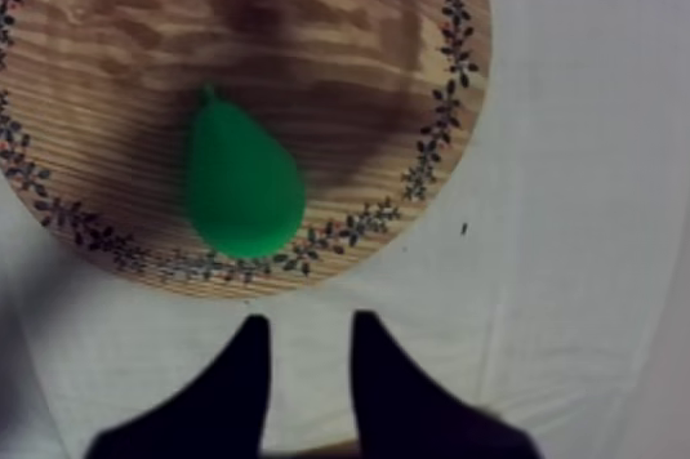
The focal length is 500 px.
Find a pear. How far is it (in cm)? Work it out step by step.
Position in the image: (243, 187)
Endpoints: (185, 143), (293, 235)
Apparent size = √((293 − 185)² + (235 − 143)²) = 142 px
Real size ≈ 7.1 cm
Depth = focal length × real size / apparent size = 500 × 7.1 / 142 = 25.0 cm
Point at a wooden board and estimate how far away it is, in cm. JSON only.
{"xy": [310, 53], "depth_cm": 26.6}
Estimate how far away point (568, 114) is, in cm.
31.4
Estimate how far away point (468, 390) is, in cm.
37.3
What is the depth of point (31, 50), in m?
0.227
